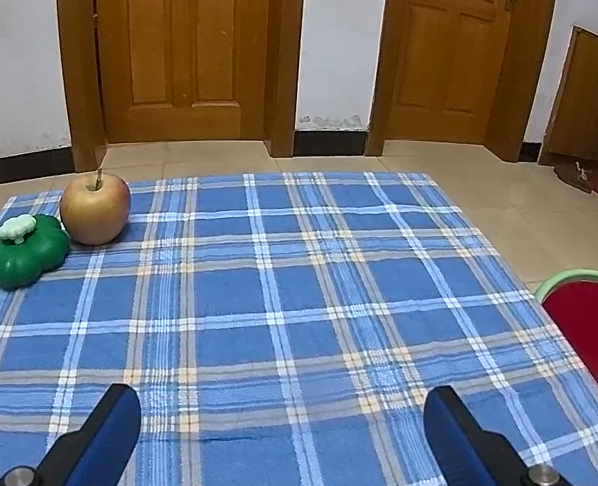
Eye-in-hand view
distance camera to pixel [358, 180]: 0.5 metres
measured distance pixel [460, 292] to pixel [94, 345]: 0.3 metres
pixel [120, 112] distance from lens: 1.9 metres
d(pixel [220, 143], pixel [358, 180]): 1.6 metres
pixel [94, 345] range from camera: 0.3 metres
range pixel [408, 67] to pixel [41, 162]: 1.8 metres
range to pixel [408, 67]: 2.0 metres
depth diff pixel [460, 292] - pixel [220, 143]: -1.6 metres
